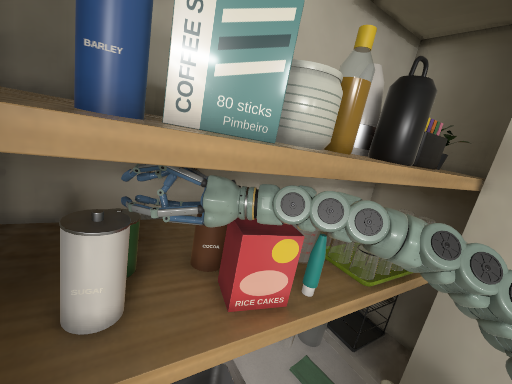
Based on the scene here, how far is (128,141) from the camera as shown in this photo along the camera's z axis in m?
0.25

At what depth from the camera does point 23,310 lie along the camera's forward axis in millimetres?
401

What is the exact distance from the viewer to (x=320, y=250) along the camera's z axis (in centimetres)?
55.2

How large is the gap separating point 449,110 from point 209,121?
129.3 centimetres

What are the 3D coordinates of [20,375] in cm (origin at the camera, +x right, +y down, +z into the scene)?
(-29.3, 22.8, 31.1)

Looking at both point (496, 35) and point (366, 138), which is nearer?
point (366, 138)

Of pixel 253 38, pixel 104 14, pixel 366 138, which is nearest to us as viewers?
pixel 104 14

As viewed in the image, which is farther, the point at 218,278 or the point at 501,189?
the point at 501,189

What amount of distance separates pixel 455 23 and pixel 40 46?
1492mm

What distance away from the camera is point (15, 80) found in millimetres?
570

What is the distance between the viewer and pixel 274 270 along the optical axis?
0.49m

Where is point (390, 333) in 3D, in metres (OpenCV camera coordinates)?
(0.736, 0.775, 1.370)

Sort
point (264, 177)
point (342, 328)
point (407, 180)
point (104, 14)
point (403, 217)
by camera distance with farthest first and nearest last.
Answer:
point (342, 328) → point (264, 177) → point (407, 180) → point (403, 217) → point (104, 14)

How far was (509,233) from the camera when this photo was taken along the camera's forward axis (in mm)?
750

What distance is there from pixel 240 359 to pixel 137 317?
80.5 cm

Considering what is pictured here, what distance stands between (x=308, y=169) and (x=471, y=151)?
1129 mm

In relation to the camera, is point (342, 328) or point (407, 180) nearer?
point (407, 180)

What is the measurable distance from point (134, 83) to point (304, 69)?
11.63 inches

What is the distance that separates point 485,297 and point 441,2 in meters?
1.12

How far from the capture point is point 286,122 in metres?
0.47

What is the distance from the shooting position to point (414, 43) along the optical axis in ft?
4.14

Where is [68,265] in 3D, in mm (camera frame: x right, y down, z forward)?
(-264, 104, 352)

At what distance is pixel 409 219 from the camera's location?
407 millimetres
